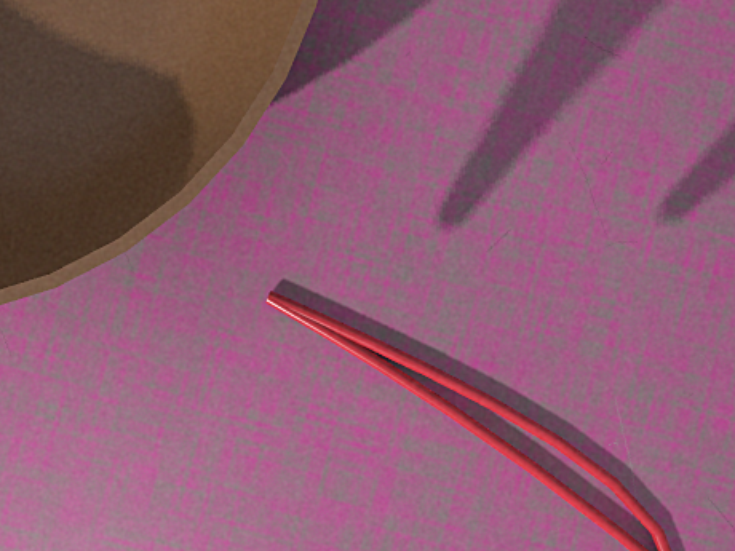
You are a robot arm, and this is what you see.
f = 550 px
The distance from the camera to the bowl @ (x=48, y=88) is 15.9 centimetres.
Going straight from point (x=563, y=491) to the bowl @ (x=48, y=88) covers 19.1 centimetres.
From the lens, point (x=226, y=417) is about 16.2 centimetres away.
The camera's distance to point (x=90, y=454) comes out to 16.0 centimetres.
Along the camera's viewing axis, point (x=563, y=491) is 16.1 centimetres out.
